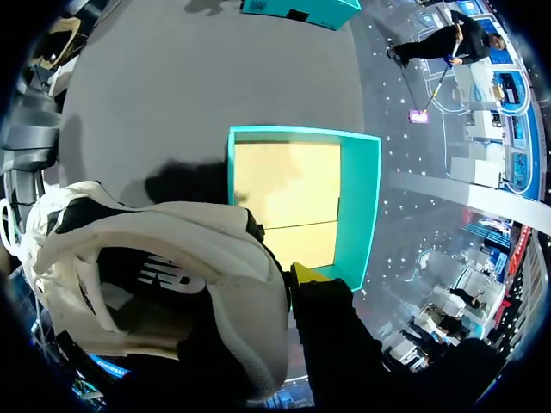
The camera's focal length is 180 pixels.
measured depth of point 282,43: 35.8 centimetres
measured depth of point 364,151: 36.6 centimetres
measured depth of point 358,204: 40.1 centimetres
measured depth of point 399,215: 58.3 centimetres
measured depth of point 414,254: 68.4 centimetres
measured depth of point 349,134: 30.3 centimetres
